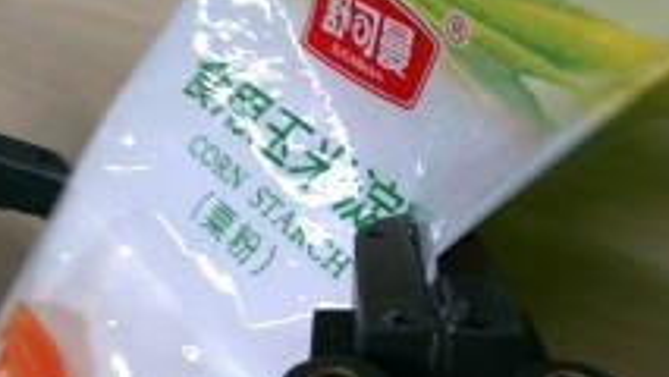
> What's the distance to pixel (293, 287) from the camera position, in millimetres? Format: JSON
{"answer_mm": 111}
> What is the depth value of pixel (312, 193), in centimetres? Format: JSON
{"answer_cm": 11.8}
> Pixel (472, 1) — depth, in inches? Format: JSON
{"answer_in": 3.8}
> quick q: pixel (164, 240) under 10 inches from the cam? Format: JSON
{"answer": true}
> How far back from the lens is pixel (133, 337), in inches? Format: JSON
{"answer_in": 5.0}
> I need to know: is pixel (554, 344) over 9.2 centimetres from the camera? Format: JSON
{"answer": true}
